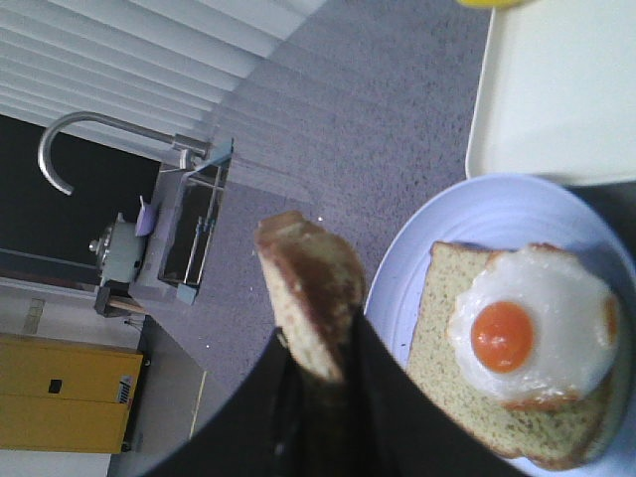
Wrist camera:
Distance from camera to the spot at pixel [139, 116] minus distance to the spot at pixel [277, 227]: what is it? A rough figure will do.
130 cm

Distance from camera to the spot at pixel [166, 113] minus distance to the spot at pixel [462, 197]: what is it? A rough figure will do.
104 cm

Distance from camera to the spot at pixel [510, 376] minus distance to the spot at pixel [326, 249]: what is it? A rough figure will do.
14 cm

What's the distance to the spot at pixel [614, 363] from the camera position? A rough figure will do.
23 cm

